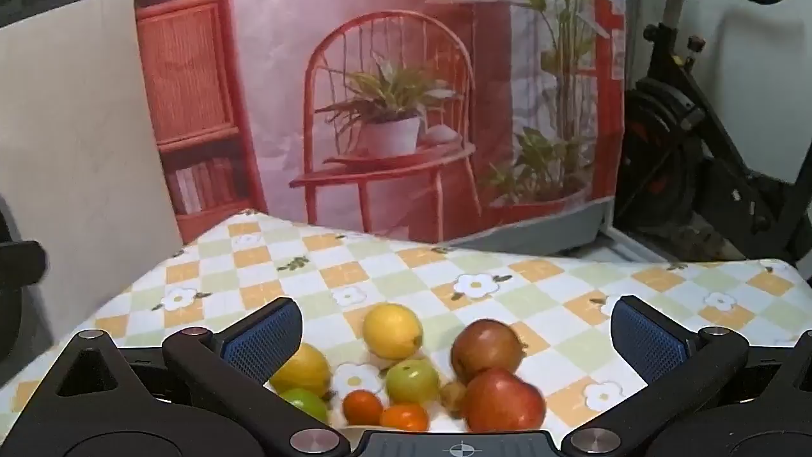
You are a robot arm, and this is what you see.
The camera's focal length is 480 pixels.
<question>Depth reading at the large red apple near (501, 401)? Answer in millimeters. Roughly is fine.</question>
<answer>331 millimeters</answer>
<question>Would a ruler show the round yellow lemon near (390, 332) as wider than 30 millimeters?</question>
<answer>yes</answer>
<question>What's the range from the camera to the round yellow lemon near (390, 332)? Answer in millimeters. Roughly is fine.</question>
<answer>439 millimeters</answer>
